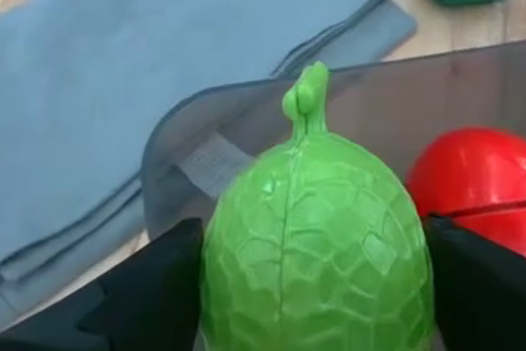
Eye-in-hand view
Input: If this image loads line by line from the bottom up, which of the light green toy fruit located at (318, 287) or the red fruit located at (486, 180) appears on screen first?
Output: the light green toy fruit
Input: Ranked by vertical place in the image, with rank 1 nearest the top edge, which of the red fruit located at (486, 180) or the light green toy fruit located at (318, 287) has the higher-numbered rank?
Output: the light green toy fruit
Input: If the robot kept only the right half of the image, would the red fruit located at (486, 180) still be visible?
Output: yes
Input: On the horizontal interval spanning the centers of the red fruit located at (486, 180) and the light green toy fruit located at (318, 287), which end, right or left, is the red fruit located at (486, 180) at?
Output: right
